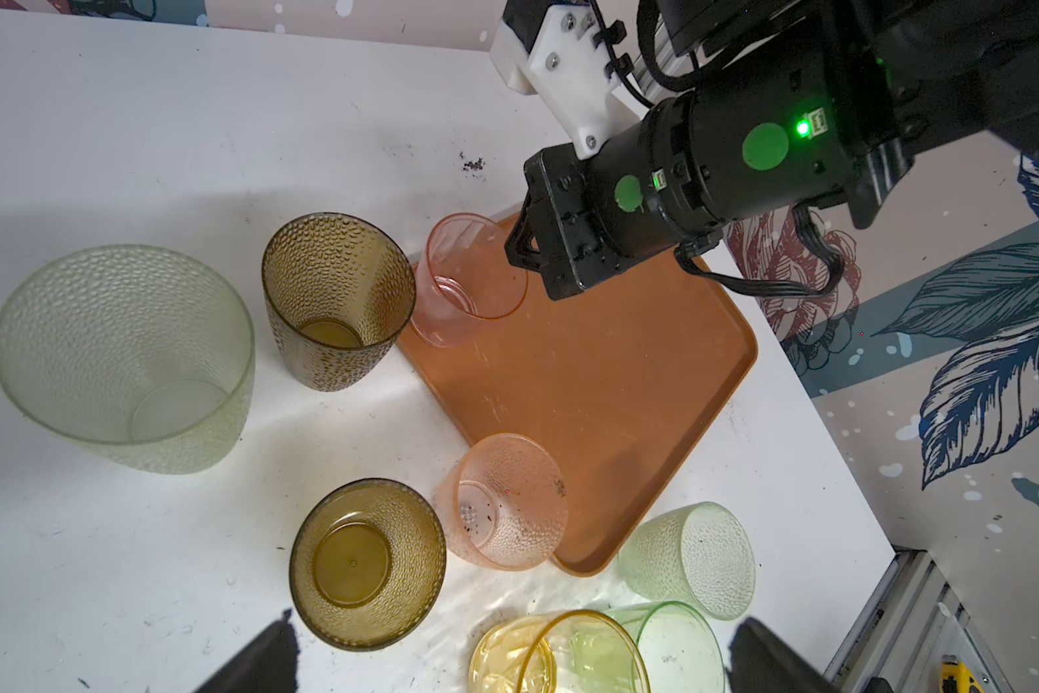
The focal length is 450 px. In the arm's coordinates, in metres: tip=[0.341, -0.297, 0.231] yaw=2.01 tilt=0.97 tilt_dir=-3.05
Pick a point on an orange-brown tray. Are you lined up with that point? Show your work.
Orange-brown tray: at (602, 397)
Spot straight below the gripper: (356, 619)
Gap right in the image ≈ 0.198 m
Gap up in the image ≈ 0.168 m
Image right, in the arm's axes = (cos(yaw), sin(yaw)) = (cos(2.01), sin(2.01)) = (-0.425, 0.905)
Image up, in the arm's axes = (-sin(yaw), cos(yaw)) = (-0.905, -0.425)
Move = gap right × image right + gap up × image up = 0.198 × (-0.425, 0.905) + 0.168 × (-0.905, -0.425) = (-0.236, 0.108) m
New position = tip + move = (0.341, -0.297) + (-0.236, 0.108) = (0.105, -0.189) m
Distance to move = √((-0.236)² + 0.108²) = 0.260 m
Lined up (within 0.02 m)? 0.260 ≥ 0.02, so no
